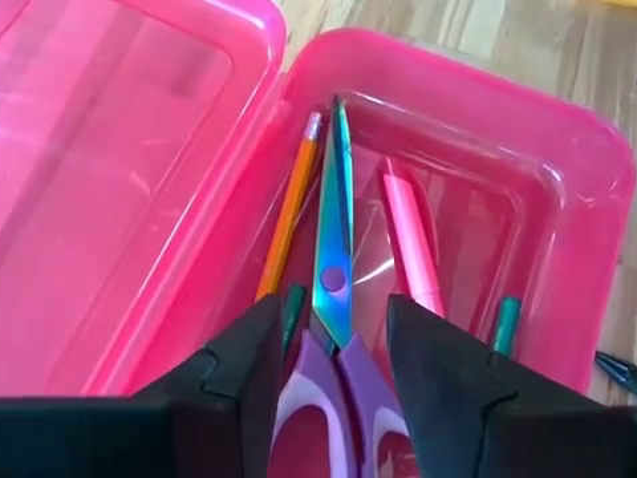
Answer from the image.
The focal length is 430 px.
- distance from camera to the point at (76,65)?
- 21.5 cm
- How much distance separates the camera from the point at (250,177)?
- 19.6 cm
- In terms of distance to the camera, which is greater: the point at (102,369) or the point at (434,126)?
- the point at (434,126)
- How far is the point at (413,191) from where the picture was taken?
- 19.3 cm
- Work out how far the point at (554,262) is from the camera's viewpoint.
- 18.6 cm
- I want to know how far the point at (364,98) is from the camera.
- 20.8 cm
